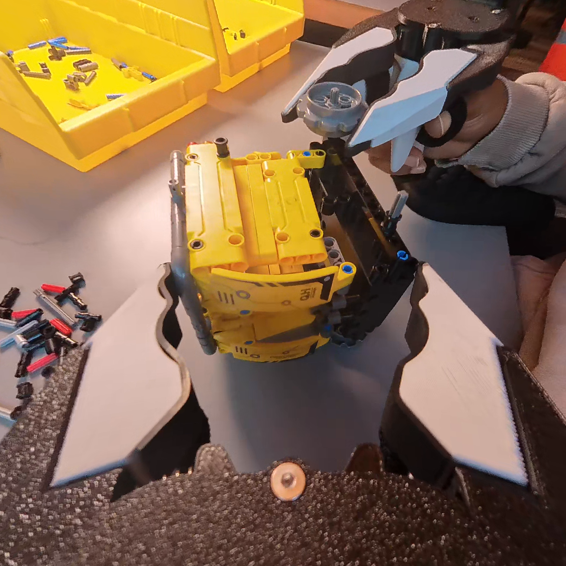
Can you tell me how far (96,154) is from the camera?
0.998 ft

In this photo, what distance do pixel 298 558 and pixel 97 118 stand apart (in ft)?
1.112

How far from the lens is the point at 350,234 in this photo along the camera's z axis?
0.515 feet

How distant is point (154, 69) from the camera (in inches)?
16.17

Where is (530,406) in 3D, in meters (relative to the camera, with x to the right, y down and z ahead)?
(0.058, 0.029, 0.066)

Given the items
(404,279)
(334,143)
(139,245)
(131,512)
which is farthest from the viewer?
(139,245)

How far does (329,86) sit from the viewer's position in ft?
0.568

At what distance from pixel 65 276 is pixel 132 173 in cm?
13.0

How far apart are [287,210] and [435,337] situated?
0.088 metres

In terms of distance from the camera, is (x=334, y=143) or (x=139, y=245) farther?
(x=139, y=245)

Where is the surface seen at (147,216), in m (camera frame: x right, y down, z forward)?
(-0.124, -0.060, 0.284)

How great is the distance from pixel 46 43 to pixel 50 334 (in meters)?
0.470

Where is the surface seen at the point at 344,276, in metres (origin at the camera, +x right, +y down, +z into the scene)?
(0.027, -0.003, 0.127)

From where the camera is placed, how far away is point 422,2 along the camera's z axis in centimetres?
21.0

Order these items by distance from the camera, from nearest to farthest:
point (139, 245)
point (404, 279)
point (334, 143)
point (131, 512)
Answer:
point (131, 512), point (404, 279), point (334, 143), point (139, 245)

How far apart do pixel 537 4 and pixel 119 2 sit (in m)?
5.012

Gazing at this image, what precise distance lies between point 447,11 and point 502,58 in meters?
0.058

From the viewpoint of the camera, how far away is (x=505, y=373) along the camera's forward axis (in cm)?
7.4

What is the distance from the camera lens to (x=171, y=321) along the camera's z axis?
0.100 meters

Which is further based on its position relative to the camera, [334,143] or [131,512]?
[334,143]

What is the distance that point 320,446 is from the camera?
184 millimetres

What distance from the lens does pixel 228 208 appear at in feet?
0.462
